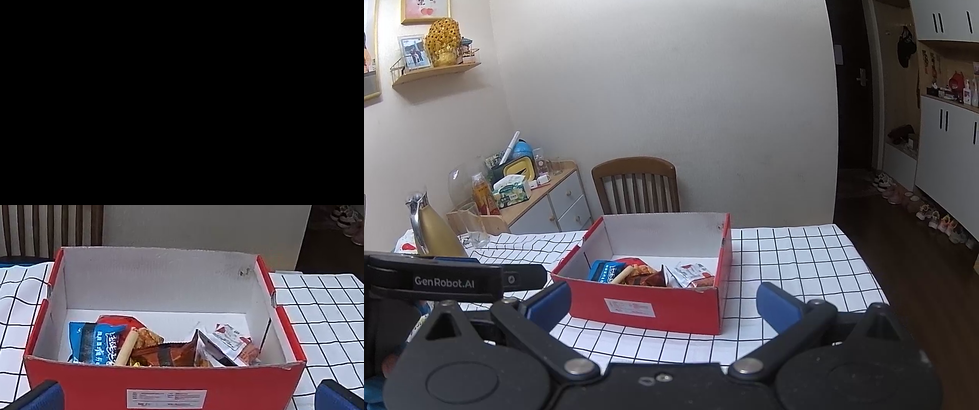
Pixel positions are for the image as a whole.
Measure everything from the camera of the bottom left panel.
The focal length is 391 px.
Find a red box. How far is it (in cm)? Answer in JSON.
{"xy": [166, 401], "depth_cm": 39.0}
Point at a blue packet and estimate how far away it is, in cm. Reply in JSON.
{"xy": [97, 343], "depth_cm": 42.9}
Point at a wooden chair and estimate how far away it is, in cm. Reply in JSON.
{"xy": [39, 206], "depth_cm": 119.5}
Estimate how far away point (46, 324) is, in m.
0.418
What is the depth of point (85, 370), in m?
0.349
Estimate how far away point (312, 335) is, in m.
0.579
